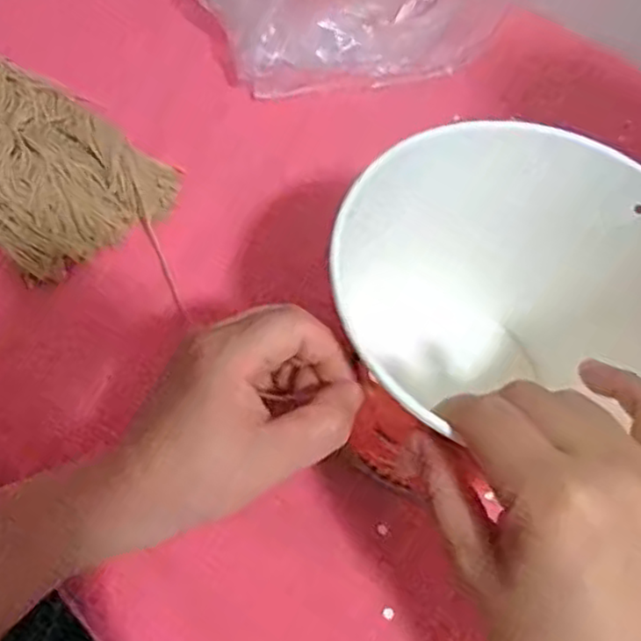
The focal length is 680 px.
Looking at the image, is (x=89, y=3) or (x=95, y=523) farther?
(x=89, y=3)

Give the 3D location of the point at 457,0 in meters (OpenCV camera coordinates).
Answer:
(0.105, -0.263, 0.586)

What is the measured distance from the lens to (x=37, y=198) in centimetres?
39.5

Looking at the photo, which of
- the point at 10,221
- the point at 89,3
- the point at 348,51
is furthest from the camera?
the point at 89,3

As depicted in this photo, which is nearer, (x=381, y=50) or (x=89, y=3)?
(x=381, y=50)

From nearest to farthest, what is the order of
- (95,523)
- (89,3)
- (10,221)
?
1. (95,523)
2. (10,221)
3. (89,3)

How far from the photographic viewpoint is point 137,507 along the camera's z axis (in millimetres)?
265

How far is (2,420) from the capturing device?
0.384 metres

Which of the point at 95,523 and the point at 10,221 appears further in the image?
the point at 10,221

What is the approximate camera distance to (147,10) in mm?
713

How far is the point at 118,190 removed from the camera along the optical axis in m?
0.423

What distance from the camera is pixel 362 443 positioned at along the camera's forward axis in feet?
1.187

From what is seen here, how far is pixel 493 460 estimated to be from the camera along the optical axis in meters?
0.238

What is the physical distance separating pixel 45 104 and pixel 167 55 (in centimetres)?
34.5

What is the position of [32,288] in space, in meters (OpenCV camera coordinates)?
(-0.182, -0.020, 0.399)

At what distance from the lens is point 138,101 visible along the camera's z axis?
757 mm

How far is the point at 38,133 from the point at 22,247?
3.12 inches

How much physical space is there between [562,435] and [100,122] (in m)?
0.341

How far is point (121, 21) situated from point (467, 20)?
366mm

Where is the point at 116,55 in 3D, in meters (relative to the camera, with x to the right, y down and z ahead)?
(-0.231, -0.297, 0.725)

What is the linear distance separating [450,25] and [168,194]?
286 mm

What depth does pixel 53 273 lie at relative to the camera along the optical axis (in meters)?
0.402

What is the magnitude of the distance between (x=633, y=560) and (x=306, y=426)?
112mm
